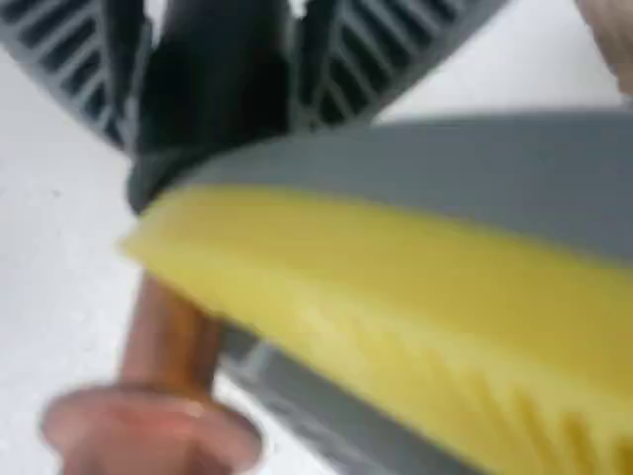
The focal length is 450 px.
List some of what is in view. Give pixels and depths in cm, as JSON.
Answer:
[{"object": "black sleeve", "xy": [213, 83], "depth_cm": 7.8}]

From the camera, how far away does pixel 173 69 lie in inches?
3.17

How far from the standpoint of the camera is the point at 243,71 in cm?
8.0

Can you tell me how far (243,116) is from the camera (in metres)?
0.078

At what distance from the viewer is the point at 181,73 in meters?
0.080
